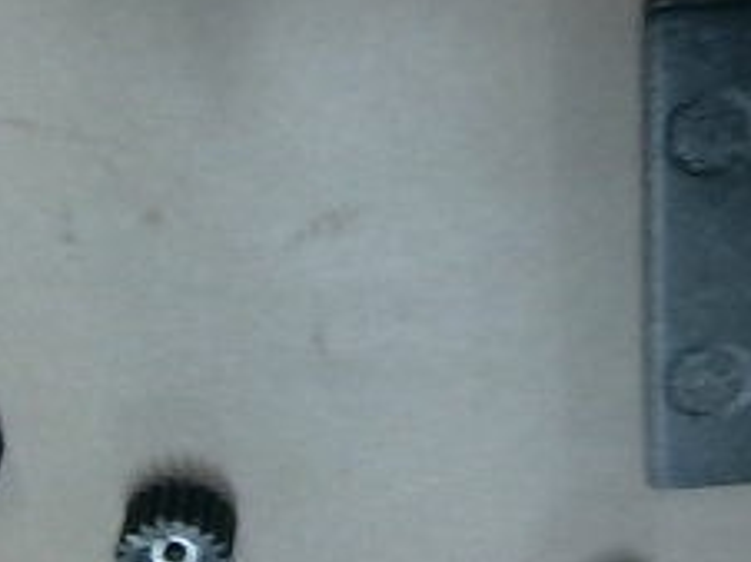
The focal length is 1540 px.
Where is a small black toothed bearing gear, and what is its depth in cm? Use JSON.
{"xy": [177, 543], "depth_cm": 27.9}
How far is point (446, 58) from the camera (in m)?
0.24
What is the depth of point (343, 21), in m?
0.24
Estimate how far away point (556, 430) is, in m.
0.27
